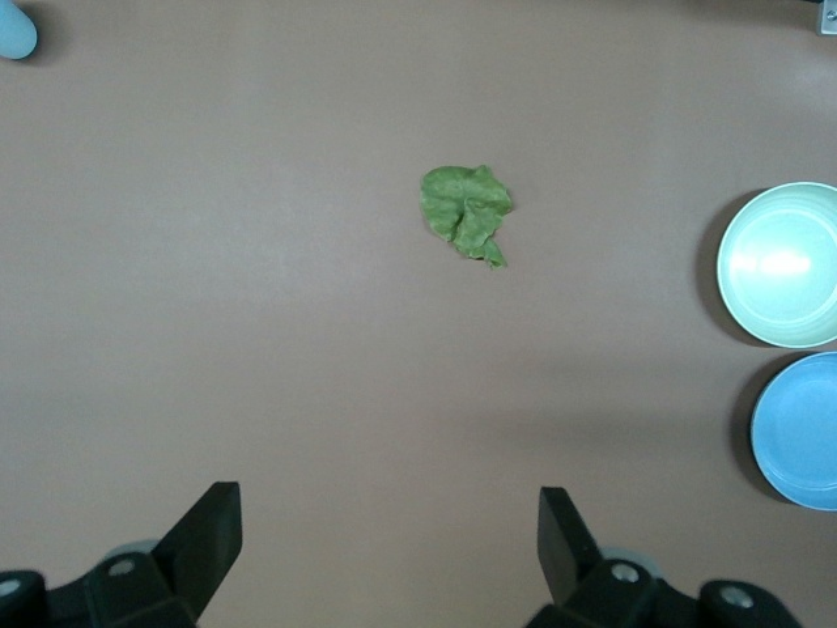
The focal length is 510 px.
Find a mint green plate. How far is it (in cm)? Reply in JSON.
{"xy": [777, 255], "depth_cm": 62.0}
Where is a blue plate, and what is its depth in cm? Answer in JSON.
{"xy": [794, 418], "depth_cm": 62.7}
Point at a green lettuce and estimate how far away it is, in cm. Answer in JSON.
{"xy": [466, 203], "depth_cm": 61.5}
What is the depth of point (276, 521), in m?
0.65
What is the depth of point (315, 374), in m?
0.64
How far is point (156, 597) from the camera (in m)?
0.10
